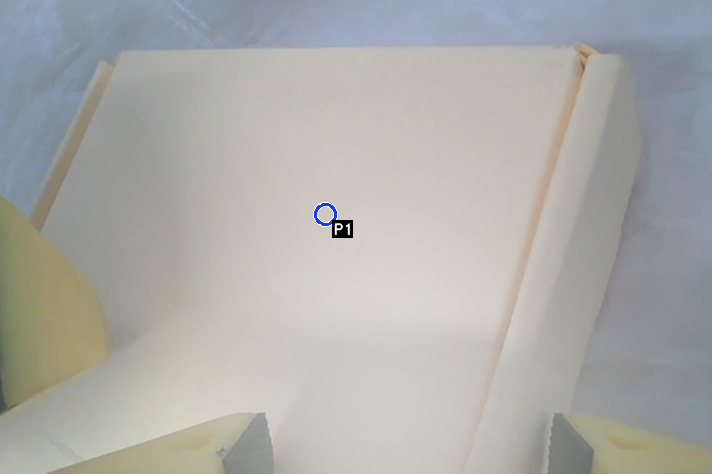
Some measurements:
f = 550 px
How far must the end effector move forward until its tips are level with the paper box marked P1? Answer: 1.3 inches
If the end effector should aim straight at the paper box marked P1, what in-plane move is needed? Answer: Left 0.7 inches; up 1.1 inches
